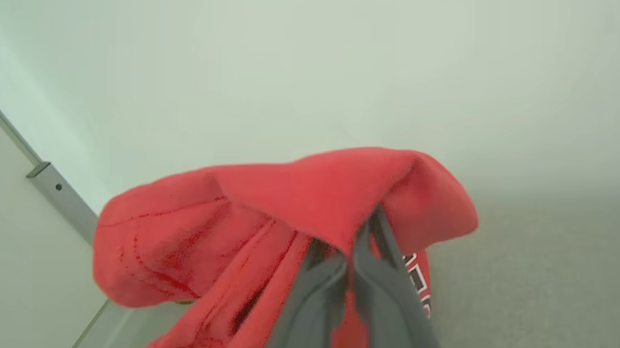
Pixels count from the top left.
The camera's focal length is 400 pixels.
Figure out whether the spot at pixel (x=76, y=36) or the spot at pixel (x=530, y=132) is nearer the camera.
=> the spot at pixel (x=530, y=132)
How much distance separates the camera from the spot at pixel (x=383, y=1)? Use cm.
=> approx. 46.8 cm
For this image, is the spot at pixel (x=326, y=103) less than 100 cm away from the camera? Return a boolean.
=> true
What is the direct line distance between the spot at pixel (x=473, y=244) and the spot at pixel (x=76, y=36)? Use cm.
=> approx. 66.0 cm
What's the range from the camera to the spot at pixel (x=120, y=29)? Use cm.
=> approx. 61.5 cm
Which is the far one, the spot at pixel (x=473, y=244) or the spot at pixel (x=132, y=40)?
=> the spot at pixel (x=132, y=40)
